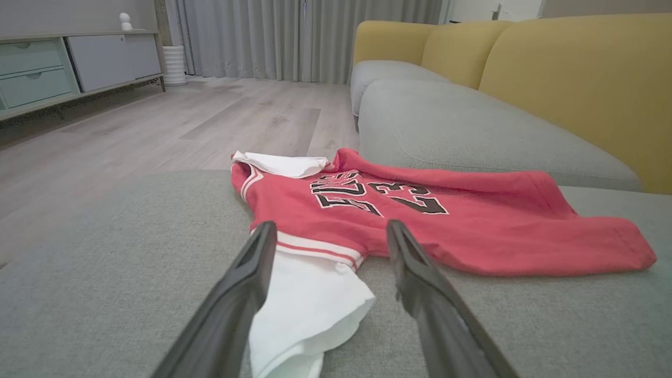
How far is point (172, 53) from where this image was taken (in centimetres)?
266.1

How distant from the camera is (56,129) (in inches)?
61.15

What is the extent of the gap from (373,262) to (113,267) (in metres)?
0.216

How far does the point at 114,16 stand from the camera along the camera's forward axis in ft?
7.491

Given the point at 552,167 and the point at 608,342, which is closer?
the point at 608,342

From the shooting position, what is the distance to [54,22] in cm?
178.0

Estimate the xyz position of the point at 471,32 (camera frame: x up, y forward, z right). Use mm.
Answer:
(904, 1652, 782)

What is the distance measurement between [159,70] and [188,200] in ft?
8.929

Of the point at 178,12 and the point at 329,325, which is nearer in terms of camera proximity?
the point at 329,325

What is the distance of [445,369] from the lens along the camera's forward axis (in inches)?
2.32

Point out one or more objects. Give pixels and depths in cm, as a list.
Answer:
- jersey [449, 223]: 27.4 cm
- low cabinet [51, 69]: 147.2 cm

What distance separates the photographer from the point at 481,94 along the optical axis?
3.973 feet

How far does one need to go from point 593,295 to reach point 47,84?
228.0cm

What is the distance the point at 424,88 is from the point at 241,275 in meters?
1.235

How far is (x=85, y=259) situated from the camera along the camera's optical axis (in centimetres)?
22.7

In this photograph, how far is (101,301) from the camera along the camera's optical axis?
18.7cm

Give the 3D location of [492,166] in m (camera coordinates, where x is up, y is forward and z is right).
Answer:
(0.044, 0.569, 0.316)

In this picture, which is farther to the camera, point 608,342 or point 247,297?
point 608,342
